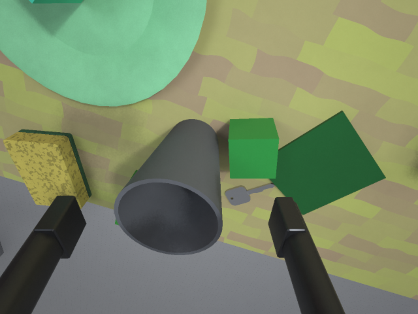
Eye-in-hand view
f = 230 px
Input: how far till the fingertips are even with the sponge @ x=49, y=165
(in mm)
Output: ~135 mm.
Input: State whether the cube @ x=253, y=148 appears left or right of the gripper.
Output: Right.
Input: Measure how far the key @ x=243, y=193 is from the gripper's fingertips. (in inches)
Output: ~7.3 in.
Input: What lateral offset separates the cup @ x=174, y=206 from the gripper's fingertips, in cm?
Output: Left: 1.5 cm.
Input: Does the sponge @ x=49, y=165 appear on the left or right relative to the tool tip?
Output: Left.
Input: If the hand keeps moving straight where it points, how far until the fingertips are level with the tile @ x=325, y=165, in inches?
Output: ~4.7 in.
